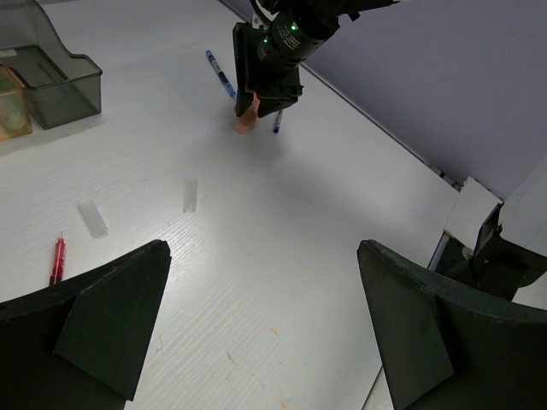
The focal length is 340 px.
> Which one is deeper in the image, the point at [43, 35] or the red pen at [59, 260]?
point at [43, 35]
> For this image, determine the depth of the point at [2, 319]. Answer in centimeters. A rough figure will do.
6
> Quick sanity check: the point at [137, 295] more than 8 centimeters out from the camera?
yes
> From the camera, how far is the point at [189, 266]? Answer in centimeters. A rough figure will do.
36
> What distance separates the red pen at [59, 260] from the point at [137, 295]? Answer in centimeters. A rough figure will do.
25
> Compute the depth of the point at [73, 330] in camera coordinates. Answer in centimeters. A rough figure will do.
8
